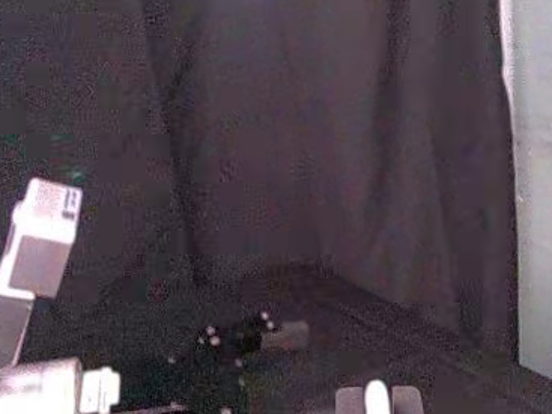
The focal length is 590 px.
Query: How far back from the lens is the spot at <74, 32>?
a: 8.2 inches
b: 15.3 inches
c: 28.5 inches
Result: c
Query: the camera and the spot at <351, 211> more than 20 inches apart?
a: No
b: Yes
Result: b
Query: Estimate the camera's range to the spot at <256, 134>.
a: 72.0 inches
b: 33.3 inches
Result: b
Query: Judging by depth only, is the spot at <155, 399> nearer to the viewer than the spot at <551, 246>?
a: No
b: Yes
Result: b
